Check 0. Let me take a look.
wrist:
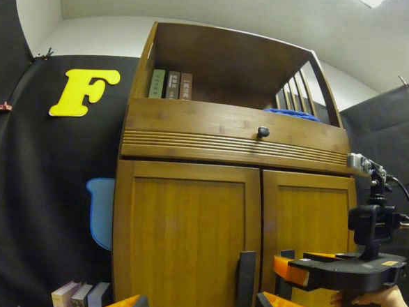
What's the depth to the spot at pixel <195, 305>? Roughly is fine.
Looking through the camera, the spot at pixel <195, 305> is about 319 mm away.
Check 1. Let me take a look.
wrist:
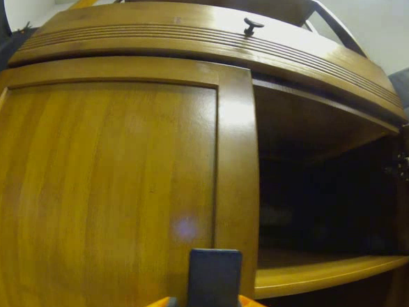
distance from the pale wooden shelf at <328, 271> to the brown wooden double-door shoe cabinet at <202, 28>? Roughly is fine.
The straight-line distance between the pale wooden shelf at <328, 271> and the brown wooden double-door shoe cabinet at <202, 28> is 354 mm.
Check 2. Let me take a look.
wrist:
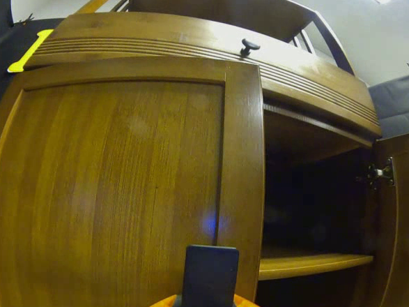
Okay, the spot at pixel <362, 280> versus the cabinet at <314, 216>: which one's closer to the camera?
In the depth comparison of the spot at pixel <362, 280> and the cabinet at <314, 216>, the closer one is the spot at pixel <362, 280>.
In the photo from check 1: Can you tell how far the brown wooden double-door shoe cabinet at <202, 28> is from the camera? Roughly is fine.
Seen from the camera, the brown wooden double-door shoe cabinet at <202, 28> lies at a depth of 211 mm.
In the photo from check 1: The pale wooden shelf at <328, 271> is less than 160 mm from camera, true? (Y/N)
N
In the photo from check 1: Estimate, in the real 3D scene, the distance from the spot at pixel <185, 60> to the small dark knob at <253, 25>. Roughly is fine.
The distance separating the spot at pixel <185, 60> and the small dark knob at <253, 25> is roughly 111 mm.
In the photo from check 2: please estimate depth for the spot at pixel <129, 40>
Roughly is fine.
The distance from the camera to the spot at pixel <129, 40> is 232 mm.
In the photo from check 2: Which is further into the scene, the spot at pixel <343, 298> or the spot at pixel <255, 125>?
Between the spot at pixel <343, 298> and the spot at pixel <255, 125>, the object deeper in the scene is the spot at pixel <343, 298>.
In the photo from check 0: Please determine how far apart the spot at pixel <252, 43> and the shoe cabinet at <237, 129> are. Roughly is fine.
A string stretched from the spot at pixel <252, 43> to the shoe cabinet at <237, 129> would measure 522 mm.
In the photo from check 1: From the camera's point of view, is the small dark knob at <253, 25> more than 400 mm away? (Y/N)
N
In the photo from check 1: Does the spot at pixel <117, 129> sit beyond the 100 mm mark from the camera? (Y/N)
Y
